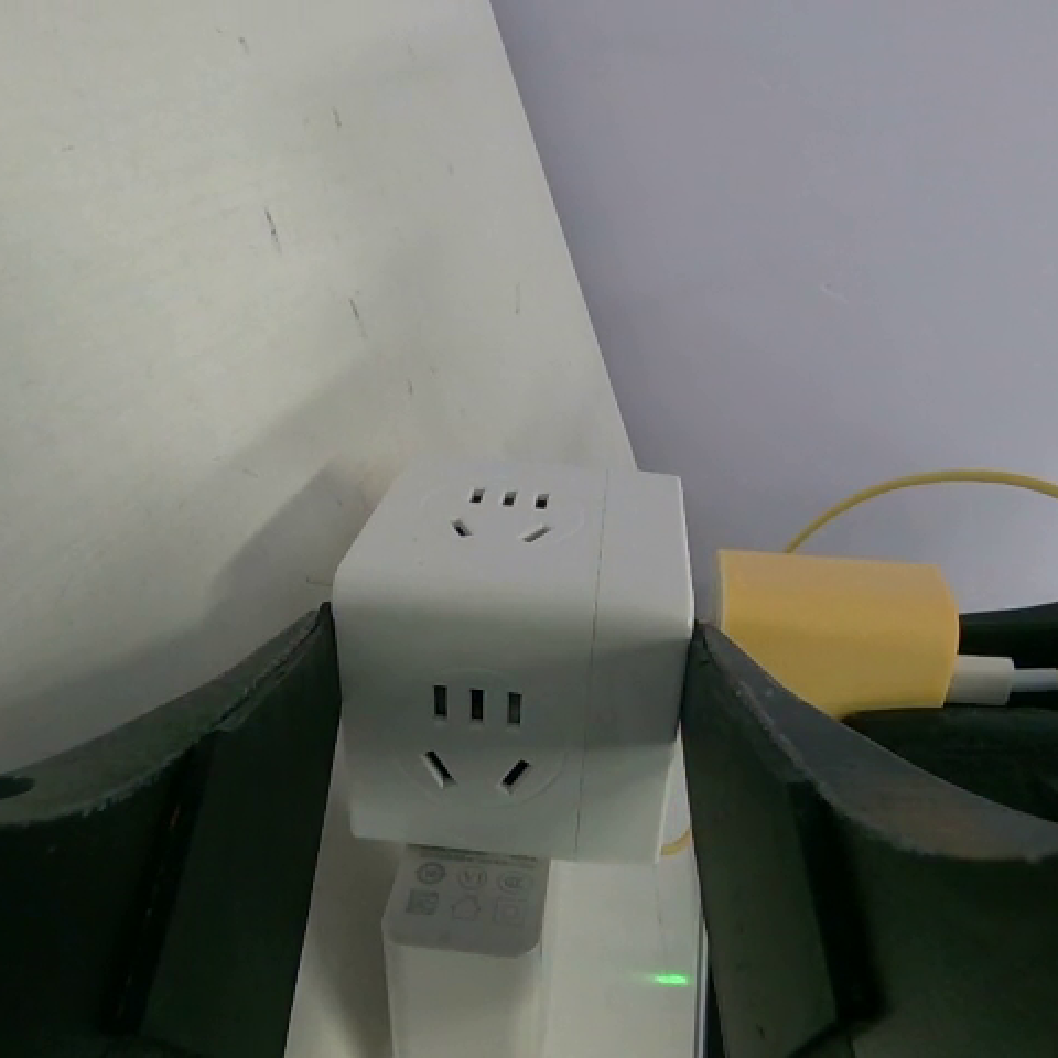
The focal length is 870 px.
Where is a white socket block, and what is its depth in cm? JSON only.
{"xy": [516, 611], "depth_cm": 13.4}
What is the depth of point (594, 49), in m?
0.488
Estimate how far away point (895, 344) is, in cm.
54.5
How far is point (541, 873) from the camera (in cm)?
16.1
